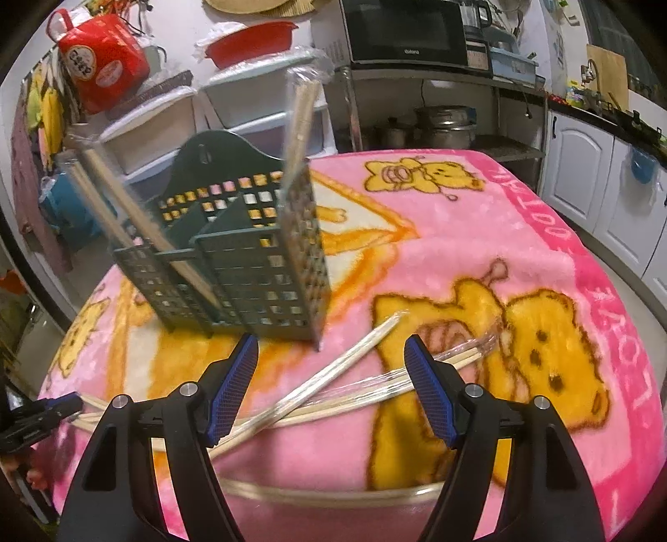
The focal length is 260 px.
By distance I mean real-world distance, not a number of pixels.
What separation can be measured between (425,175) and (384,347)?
1.116ft

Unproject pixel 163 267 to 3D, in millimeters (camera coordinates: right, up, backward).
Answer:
(-125, 5, -162)

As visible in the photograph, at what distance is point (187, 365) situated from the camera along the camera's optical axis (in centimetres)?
19.4

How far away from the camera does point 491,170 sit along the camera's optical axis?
400mm

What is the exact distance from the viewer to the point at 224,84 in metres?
0.484

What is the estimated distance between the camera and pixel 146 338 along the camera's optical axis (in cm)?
22.5

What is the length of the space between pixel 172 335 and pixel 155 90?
0.728m

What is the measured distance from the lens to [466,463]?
44mm

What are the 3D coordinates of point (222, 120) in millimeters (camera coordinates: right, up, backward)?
(-306, 434, -580)

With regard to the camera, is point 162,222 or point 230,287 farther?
point 162,222

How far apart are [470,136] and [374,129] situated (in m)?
0.396

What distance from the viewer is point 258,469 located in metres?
0.124

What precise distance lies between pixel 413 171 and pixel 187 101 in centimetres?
64.3

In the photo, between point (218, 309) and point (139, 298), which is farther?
point (139, 298)

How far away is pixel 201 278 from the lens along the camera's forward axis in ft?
0.568

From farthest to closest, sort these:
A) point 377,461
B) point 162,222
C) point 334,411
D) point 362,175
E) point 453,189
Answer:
point 362,175
point 453,189
point 162,222
point 334,411
point 377,461

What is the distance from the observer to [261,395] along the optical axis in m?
0.167

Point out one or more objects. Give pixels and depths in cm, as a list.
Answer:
- basket [246,267]: 14.8 cm
